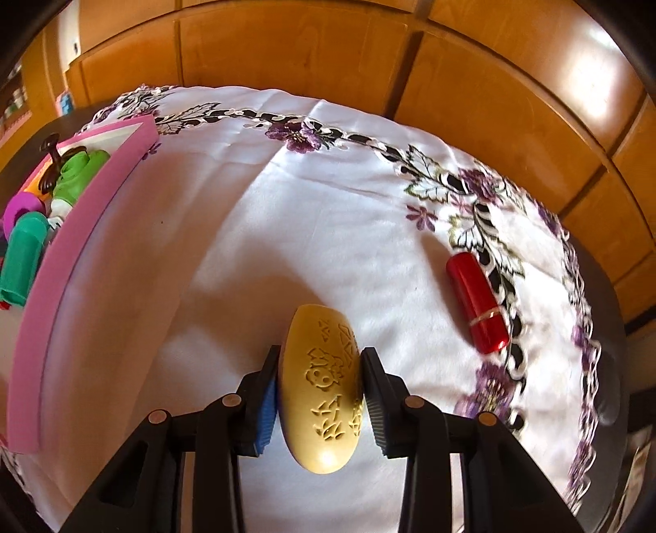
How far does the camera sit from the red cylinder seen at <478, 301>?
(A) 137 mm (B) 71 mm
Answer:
(A) 137 mm
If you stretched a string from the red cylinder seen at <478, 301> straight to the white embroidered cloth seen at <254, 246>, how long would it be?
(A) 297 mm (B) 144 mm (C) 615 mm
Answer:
(B) 144 mm
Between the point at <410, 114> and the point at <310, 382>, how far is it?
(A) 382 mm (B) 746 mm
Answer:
(A) 382 mm
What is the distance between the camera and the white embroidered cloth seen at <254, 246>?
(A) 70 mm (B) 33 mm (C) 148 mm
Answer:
(C) 148 mm
